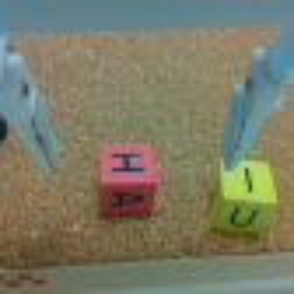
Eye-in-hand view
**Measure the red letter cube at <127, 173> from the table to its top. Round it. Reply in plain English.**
Its top is 4 centimetres up.

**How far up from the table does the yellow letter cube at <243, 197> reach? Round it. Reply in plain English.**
Its top is 4 centimetres up.

